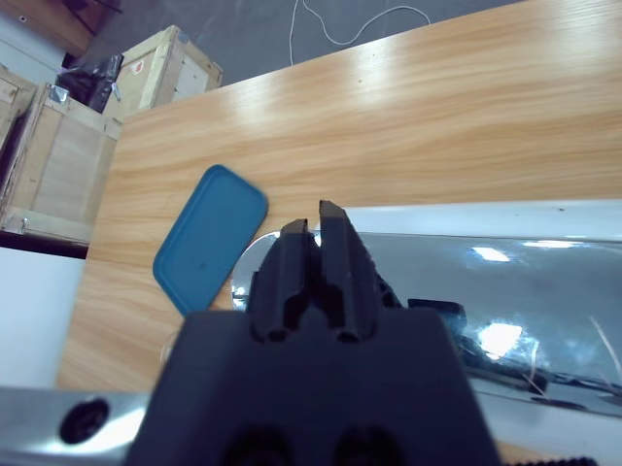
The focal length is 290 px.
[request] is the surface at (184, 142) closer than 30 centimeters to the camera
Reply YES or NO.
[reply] NO
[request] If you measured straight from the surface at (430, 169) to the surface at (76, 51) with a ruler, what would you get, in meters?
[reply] 4.354 meters
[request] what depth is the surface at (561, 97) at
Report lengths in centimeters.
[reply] 27.8 centimeters
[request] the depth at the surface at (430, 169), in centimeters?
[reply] 32.4 centimeters
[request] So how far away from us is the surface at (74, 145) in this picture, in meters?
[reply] 1.214 meters
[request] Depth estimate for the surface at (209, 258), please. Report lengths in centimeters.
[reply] 45.3 centimeters
